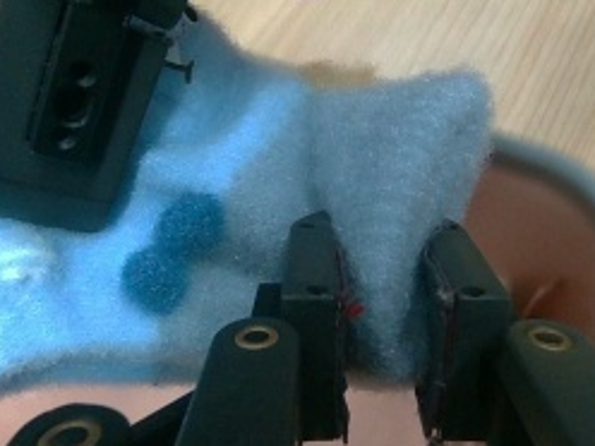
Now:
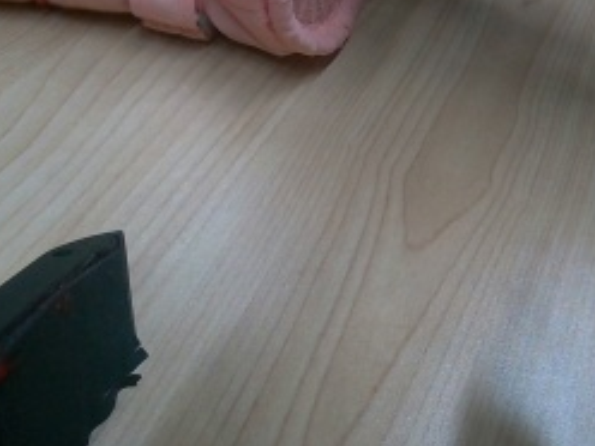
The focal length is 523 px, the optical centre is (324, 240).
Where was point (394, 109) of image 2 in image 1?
out of view
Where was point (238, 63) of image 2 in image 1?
out of view
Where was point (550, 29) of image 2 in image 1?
out of view
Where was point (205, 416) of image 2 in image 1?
out of view
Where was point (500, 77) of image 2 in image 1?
out of view
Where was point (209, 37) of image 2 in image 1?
out of view
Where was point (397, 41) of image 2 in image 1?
out of view
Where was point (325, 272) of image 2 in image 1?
out of view
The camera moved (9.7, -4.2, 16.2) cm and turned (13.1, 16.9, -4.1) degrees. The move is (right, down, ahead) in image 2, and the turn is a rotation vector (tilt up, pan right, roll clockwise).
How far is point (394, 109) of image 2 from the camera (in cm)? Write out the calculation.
Match in image 1: out of view, so can't triangulate
Depth ≈ 16.3 cm
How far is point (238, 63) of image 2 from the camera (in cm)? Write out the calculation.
Match in image 1: out of view, so can't triangulate
Depth ≈ 17.1 cm
